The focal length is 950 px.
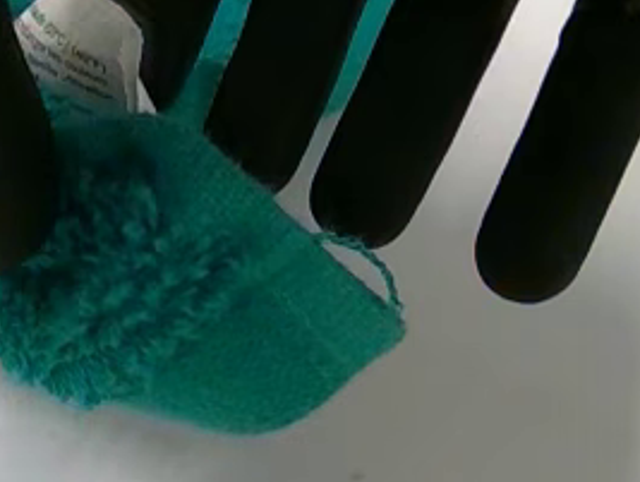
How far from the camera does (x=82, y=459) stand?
0.151 meters

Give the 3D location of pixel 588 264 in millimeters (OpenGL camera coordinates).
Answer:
(58, -5, -214)

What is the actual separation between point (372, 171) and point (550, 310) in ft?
0.269

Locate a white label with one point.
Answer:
(85, 39)

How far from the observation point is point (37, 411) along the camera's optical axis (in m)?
0.154

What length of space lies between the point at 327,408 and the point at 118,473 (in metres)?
0.040

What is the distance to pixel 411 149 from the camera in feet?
0.440

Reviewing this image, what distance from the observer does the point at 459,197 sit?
8.55 inches

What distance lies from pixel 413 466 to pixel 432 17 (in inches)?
3.09

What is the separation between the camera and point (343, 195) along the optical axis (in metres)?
0.136

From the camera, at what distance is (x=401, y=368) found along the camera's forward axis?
0.181 metres

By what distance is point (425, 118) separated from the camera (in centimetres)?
13.4

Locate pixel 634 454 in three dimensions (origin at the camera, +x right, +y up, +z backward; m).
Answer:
(0.059, -0.040, -0.182)

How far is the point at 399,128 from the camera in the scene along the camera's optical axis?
0.134 meters
